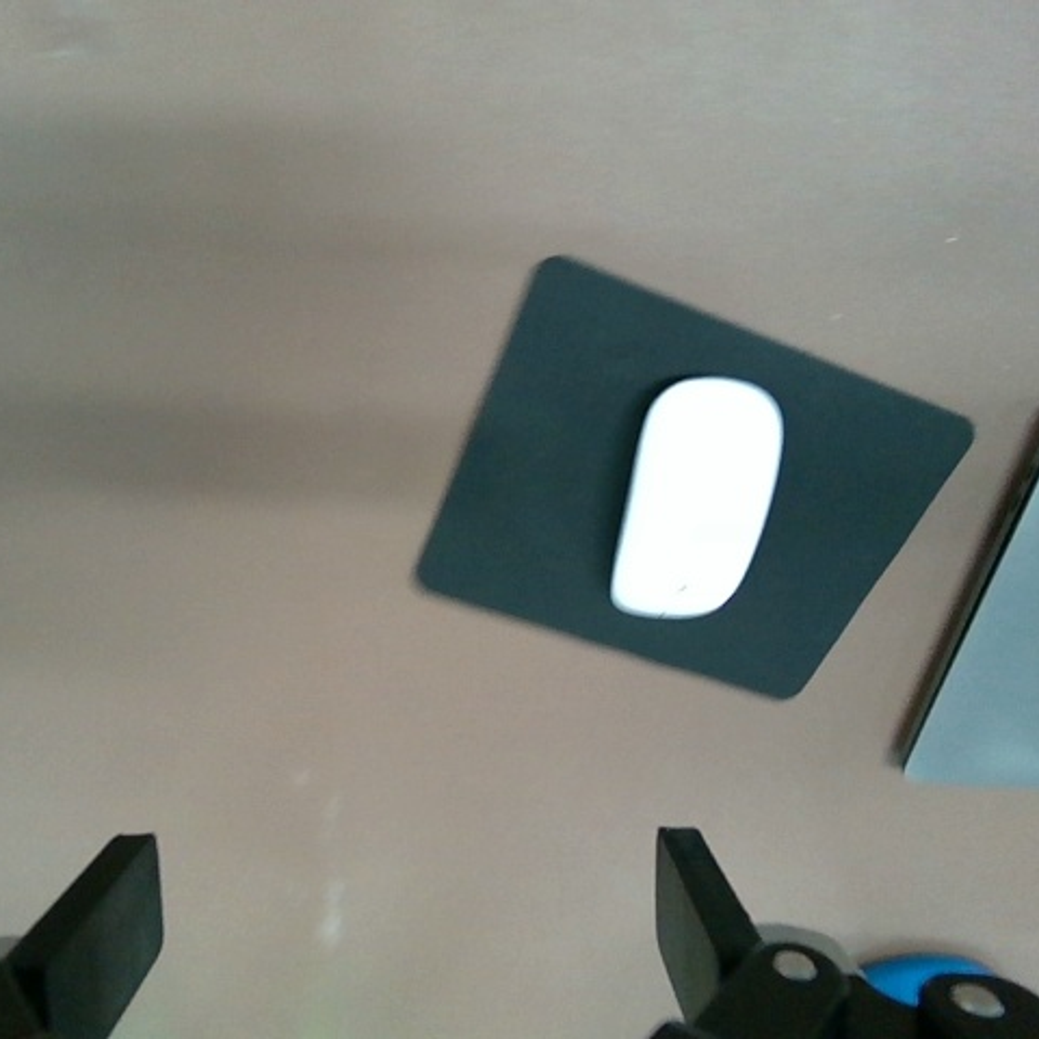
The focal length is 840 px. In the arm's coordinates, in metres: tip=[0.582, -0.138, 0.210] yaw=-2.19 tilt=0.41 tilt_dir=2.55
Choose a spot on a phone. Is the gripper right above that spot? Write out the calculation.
Phone: pixel (1037, 698)
Spot straight below the gripper: (431, 431)
Error right in the image ≈ 0.297 m
Error up in the image ≈ -0.144 m
Image right, in the arm's axes = (cos(yaw), sin(yaw)) = (cos(-2.19), sin(-2.19)) = (-0.580, -0.814)
Image up, in the arm's axes = (-sin(yaw), cos(yaw)) = (0.814, -0.580)
Move = error right × image right + error up × image up = 0.297 × (-0.580, -0.814) + (-0.144) × (0.814, -0.580) = (-0.289, -0.158) m
New position = tip + move = (0.582, -0.138) + (-0.289, -0.158) = (0.293, -0.296) m
Length of the move = √((-0.289)² + (-0.158)²) = 0.329 m
Lined up (within 0.02 m)? 0.329 ≥ 0.02, so no
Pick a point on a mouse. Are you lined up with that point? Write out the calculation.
Mouse: pixel (706, 464)
Spot straight below the gripper: (431, 431)
Error right in the image ≈ 0.112 m
Error up in the image ≈ -0.009 m
Image right, in the arm's axes = (cos(yaw), sin(yaw)) = (cos(-2.19), sin(-2.19)) = (-0.580, -0.814)
Image up, in the arm's axes = (-sin(yaw), cos(yaw)) = (0.814, -0.580)
Move = error right × image right + error up × image up = 0.112 × (-0.580, -0.814) + (-0.009) × (0.814, -0.580) = (-0.072, -0.086) m
New position = tip + move = (0.582, -0.138) + (-0.072, -0.086) = (0.510, -0.224) m
Length of the move = √((-0.072)² + (-0.086)²) = 0.112 m
Lined up (within 0.02 m)? 0.112 ≥ 0.02, so no
